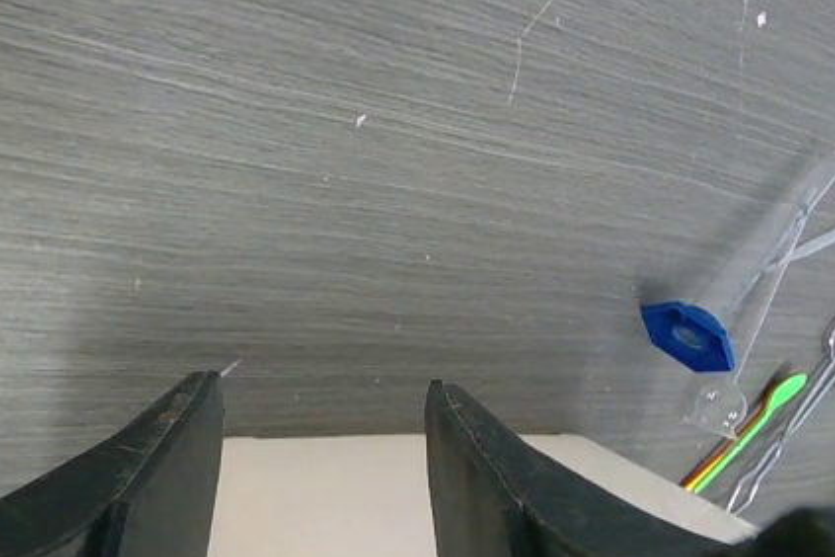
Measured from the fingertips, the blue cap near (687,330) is 0.355 meters away.
